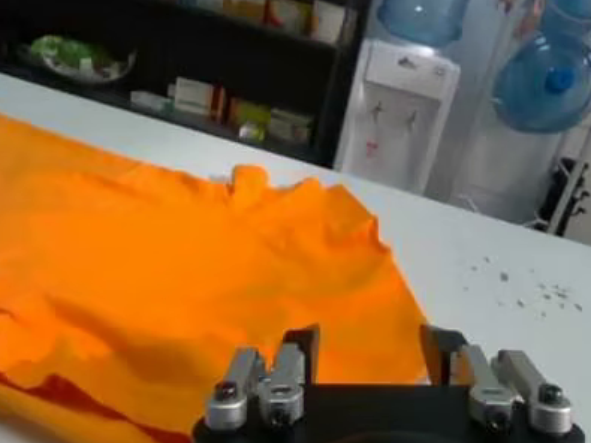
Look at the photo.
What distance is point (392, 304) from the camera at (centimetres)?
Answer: Roughly 37 centimetres from the viewpoint.
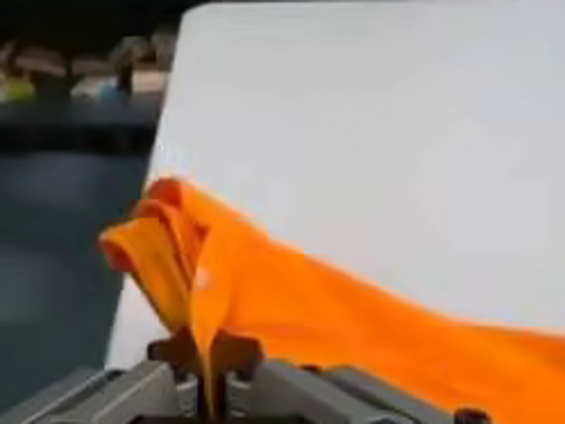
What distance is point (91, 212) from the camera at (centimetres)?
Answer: Roughly 166 centimetres from the viewpoint.
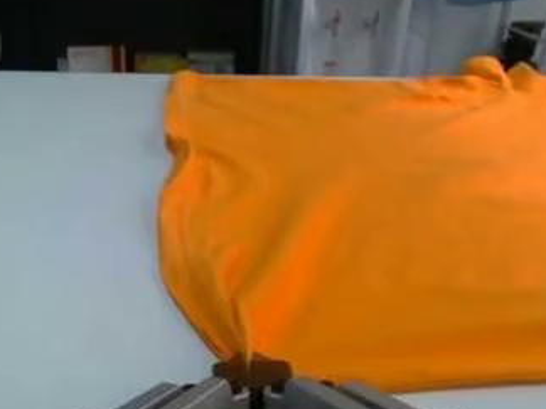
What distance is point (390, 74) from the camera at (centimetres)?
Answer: Roughly 159 centimetres from the viewpoint.
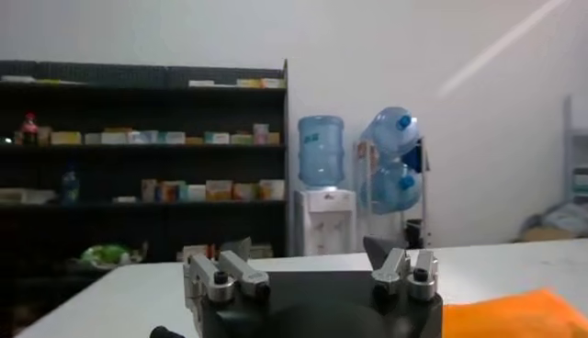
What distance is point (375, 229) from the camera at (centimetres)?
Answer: Roughly 202 centimetres from the viewpoint.
